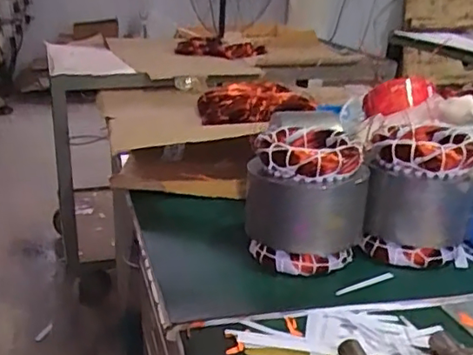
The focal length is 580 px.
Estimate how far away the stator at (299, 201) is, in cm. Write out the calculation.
Edges: (306, 127), (306, 277)
Real size ≈ 20.0 cm
Size in the image = 277 - 127 = 150 px
Depth = focal length · real size / size in the image = 580 · 20.0 / 150 = 77.3 cm
